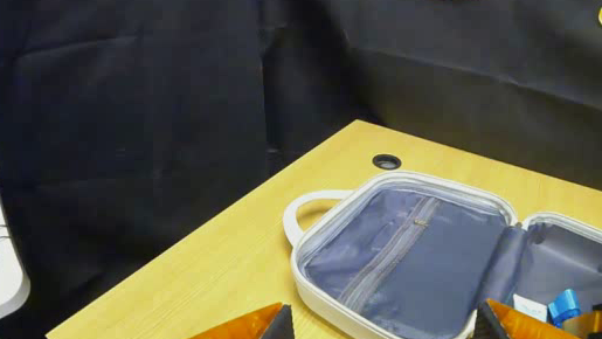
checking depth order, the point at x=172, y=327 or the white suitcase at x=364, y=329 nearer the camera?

It's the white suitcase at x=364, y=329.

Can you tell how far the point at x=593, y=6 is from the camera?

About 40.8 centimeters from the camera.

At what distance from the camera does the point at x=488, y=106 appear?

Looks like 60.7 centimeters.

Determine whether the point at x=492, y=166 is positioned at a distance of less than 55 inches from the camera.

yes

